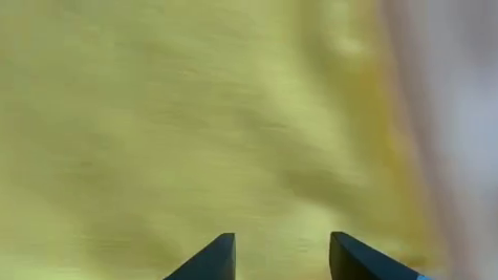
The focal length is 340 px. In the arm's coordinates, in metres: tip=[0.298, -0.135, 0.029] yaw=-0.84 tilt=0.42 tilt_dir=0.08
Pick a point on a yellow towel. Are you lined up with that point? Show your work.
Yellow towel: at (139, 125)
Where the gripper would land: (253, 229)
Error right in the image ≈ -0.047 m
Error up in the image ≈ 0.042 m
Image right, in the arm's axes = (cos(yaw), sin(yaw)) = (cos(-0.84), sin(-0.84)) = (0.667, -0.745)
Image up, in the arm's axes = (-sin(yaw), cos(yaw)) = (0.745, 0.667)
Move = error right × image right + error up × image up = -0.047 × (0.667, -0.745) + 0.042 × (0.745, 0.667) = (0.000, 0.063) m
New position = tip + move = (0.298, -0.135) + (0.000, 0.063) = (0.298, -0.072) m
Length of the move = √(0.000² + 0.063²) = 0.063 m
Lined up (within 0.02 m)? 0.063 ≥ 0.02, so no
